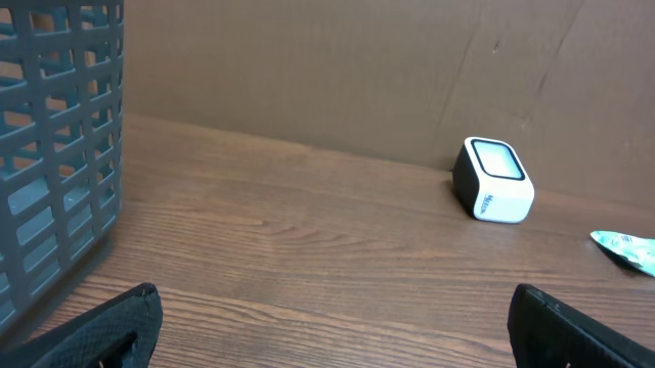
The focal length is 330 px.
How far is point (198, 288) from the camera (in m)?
0.299
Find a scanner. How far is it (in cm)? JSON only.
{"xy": [494, 181], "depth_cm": 48.1}
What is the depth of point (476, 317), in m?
0.331
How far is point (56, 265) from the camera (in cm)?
23.8
